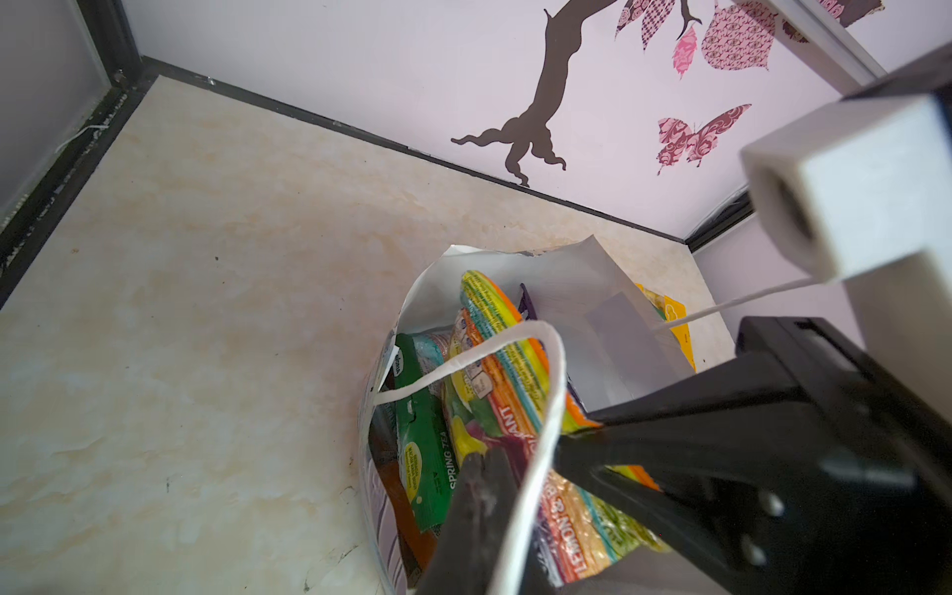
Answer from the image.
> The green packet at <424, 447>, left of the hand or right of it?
left
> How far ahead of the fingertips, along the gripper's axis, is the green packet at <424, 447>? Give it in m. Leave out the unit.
0.084
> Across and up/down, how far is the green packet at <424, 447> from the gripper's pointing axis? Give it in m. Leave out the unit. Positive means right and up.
(-0.034, -0.094)
